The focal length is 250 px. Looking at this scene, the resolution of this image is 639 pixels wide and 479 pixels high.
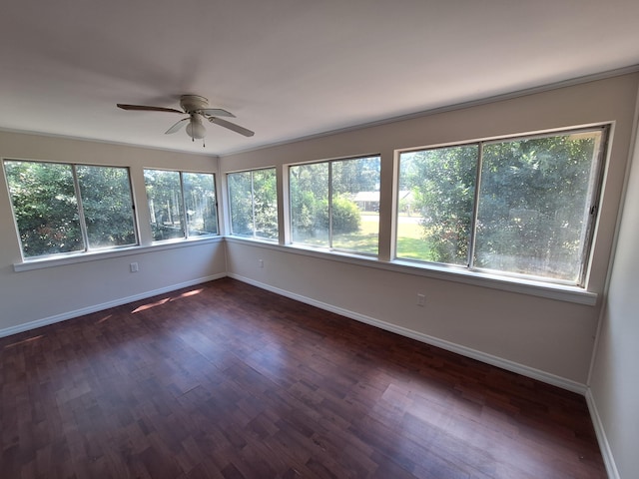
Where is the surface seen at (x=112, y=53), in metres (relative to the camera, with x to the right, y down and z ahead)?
(-1.14, -1.02, 1.37)

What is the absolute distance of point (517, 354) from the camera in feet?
7.18

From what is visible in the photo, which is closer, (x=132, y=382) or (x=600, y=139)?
(x=600, y=139)

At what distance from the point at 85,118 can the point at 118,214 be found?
163 cm

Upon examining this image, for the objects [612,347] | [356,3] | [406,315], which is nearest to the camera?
[356,3]

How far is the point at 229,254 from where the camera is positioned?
16.3 ft

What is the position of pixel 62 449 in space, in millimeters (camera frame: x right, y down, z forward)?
(-1629, 1331, 1587)

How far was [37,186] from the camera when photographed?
10.0 ft

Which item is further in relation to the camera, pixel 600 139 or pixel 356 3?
pixel 600 139

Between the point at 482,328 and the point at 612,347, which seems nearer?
the point at 612,347

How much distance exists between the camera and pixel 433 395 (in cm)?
198

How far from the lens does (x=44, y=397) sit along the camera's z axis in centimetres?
200

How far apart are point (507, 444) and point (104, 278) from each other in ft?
15.6

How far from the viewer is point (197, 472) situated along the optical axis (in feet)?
4.72

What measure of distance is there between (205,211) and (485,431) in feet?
15.9

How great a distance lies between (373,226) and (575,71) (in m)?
1.95

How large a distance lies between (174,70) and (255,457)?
2.44 m

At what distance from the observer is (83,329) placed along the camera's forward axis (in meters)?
3.04

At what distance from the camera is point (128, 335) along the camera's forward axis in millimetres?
2904

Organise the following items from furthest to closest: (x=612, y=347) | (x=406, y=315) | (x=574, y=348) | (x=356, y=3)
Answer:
(x=406, y=315)
(x=574, y=348)
(x=612, y=347)
(x=356, y=3)

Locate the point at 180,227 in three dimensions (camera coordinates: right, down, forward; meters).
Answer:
(-2.46, -0.22, 4.43)

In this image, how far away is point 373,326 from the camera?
9.96 ft

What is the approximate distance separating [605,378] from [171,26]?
3.26 meters
